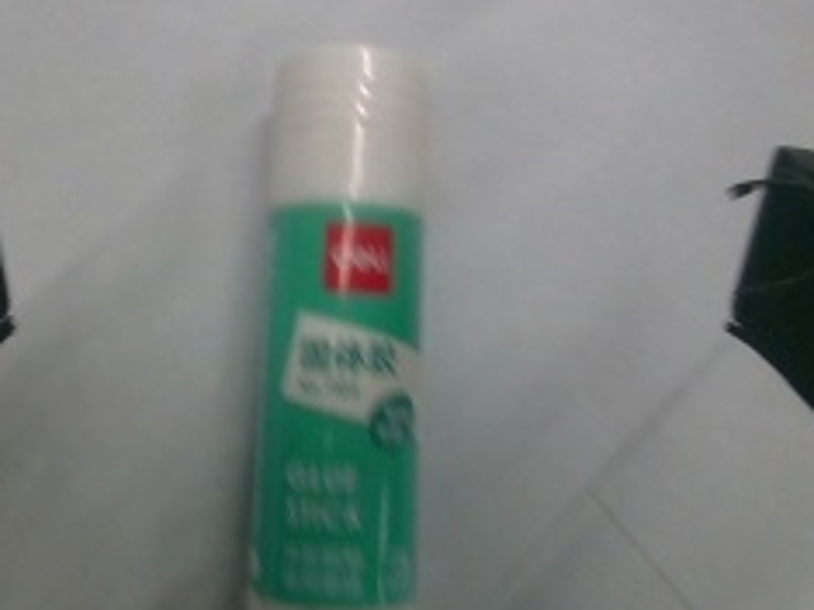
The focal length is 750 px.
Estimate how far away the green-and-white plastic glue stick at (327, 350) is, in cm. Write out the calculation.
Physical size ≈ 2.2 cm
Edge pixels: (266, 348), (418, 353)
Size in pixels = √((418 - 266)² + (353 - 348)²) = 152 px
Distance from the camera = focal length × physical size / size in pixels = 750 × 2.2 / 152 = 10.9 cm
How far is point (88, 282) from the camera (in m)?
0.127
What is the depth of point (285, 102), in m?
0.121
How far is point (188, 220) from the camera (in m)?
0.131
